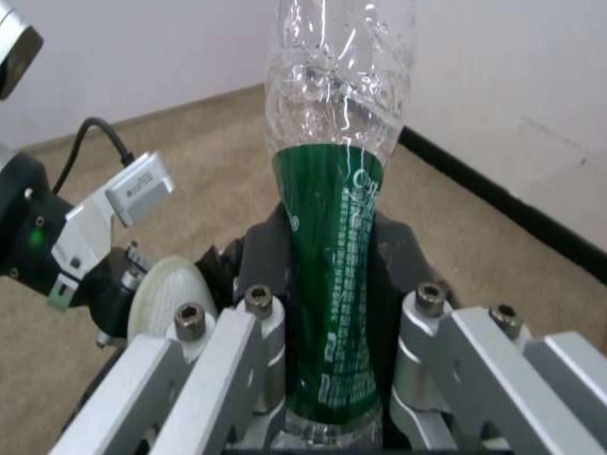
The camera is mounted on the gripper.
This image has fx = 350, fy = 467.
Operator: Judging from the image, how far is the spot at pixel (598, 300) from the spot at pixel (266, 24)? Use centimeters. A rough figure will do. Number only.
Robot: 107
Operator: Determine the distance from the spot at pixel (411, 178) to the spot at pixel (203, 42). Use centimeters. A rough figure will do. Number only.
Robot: 68
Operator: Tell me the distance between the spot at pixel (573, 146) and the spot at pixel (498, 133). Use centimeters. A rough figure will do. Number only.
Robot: 16
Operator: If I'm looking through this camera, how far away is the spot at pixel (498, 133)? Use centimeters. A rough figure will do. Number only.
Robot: 91
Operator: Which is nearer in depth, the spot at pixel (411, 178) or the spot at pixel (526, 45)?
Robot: spot at pixel (526, 45)
